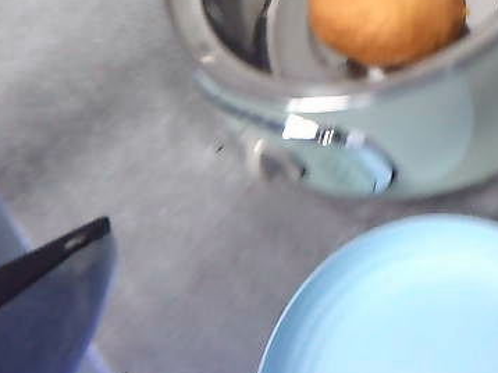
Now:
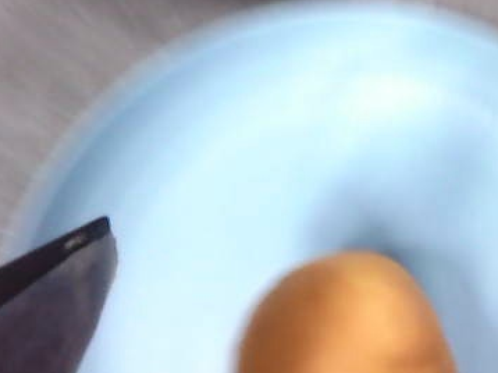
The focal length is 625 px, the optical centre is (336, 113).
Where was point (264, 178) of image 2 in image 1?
[409, 316]
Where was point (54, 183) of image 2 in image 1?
[296, 305]
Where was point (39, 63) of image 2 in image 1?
[288, 229]
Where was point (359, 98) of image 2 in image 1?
[467, 273]
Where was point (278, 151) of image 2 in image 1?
[418, 300]
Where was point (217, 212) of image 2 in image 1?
[381, 333]
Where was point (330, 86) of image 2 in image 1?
[450, 265]
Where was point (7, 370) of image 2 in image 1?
on the gripper
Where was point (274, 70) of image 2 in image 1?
[417, 252]
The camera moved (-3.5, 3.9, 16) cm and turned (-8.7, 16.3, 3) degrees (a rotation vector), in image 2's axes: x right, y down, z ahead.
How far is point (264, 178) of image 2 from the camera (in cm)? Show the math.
Match in image 1: (409, 316)
Lens distortion: small
With the camera's turn undone = (409, 316) rotated by (8.7, -16.3, -3) degrees = (238, 216)
Disparity in y = 216 - 178 = 38 px
Pixels from centre = 216 - 113 = 103 px
Depth = (focal length × move down - pixels from centre × move ahead) / disparity = (625 × 3.9 - 103 × 16) / 38 = (2437.5 - 1648) / 38 = 789.5 / 38 = 20.8 cm
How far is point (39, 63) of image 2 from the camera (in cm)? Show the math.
Match in image 1: (288, 229)
Lens distortion: small
With the camera's turn undone = (288, 229) rotated by (8.7, -16.3, -3) degrees = (106, 144)
Disparity in y = 144 - 63 = 81 px
Pixels from centre = 144 - 113 = 31 px
Depth = (focal length × move down - pixels from centre × move ahead) / disparity = (625 × 3.9 - 31 × 16) / 81 = (2437.5 - 496) / 81 = 1941.5 / 81 = 24.0 cm
